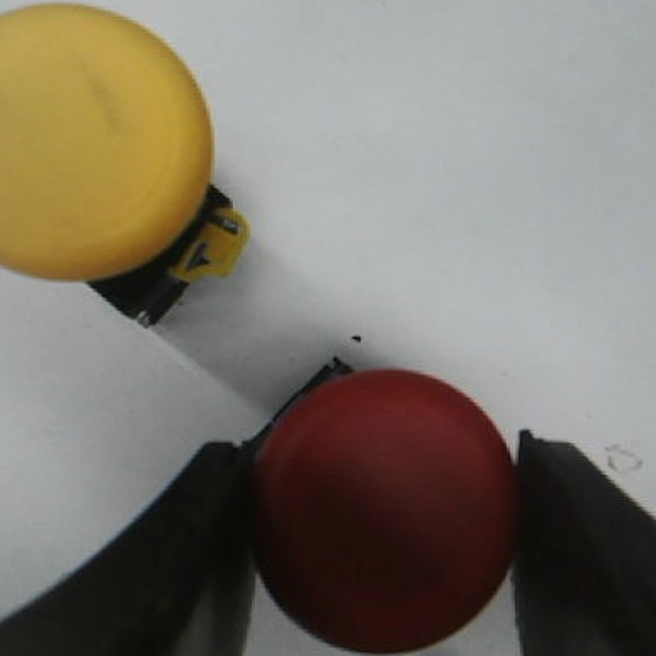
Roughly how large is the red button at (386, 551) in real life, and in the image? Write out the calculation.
Real size ≈ 3.7 cm
Endpoints: (386, 371), (386, 651)
Size in pixels = 651 − 371 = 280 px
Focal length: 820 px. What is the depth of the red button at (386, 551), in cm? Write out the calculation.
Distance from the camera = focal length × real size ÷ size in pixels = 820 × 3.7 ÷ 280 = 10.8 cm
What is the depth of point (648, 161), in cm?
21.0
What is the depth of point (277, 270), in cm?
19.1
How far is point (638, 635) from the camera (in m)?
0.078
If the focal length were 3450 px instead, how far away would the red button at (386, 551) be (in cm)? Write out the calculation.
Distance from the camera = focal length × real size ÷ size in pixels = 3450 × 3.7 ÷ 280 = 45.6 cm
